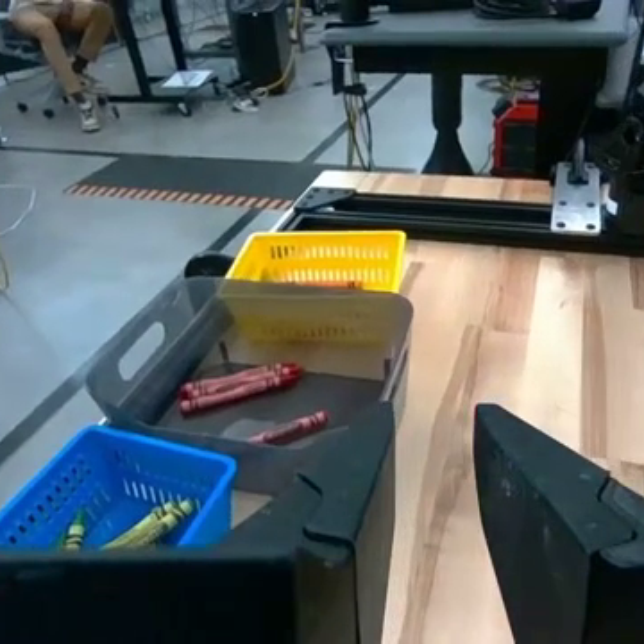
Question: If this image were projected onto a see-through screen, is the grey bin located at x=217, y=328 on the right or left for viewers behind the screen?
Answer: Right

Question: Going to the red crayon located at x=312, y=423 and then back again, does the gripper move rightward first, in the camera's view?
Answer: No

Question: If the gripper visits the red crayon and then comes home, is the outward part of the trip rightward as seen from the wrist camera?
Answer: No

